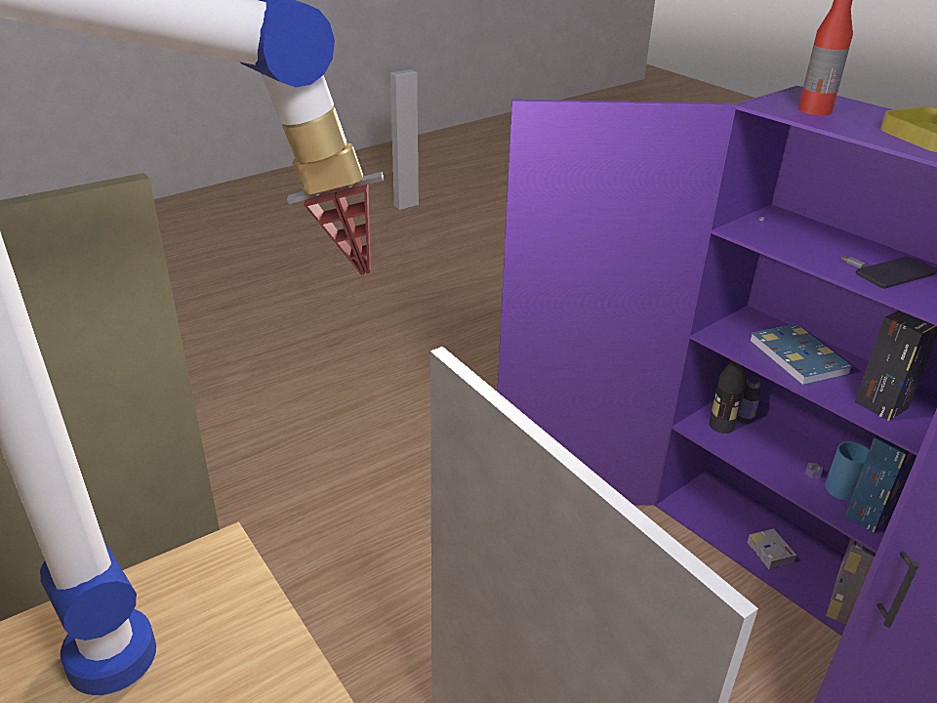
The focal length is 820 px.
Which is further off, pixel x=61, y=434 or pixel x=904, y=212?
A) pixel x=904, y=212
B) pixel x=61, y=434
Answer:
A)
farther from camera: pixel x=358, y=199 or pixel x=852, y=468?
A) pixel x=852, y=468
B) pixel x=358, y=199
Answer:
B)
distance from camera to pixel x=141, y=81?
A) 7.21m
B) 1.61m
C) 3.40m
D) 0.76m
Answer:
C)
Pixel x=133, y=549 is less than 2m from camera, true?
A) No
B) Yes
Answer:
B)
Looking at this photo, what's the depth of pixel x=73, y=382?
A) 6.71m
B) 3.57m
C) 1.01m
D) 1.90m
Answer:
C)
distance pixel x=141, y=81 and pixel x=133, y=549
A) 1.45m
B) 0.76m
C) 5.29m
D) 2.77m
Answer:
D)
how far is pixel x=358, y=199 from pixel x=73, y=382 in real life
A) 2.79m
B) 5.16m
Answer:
A)
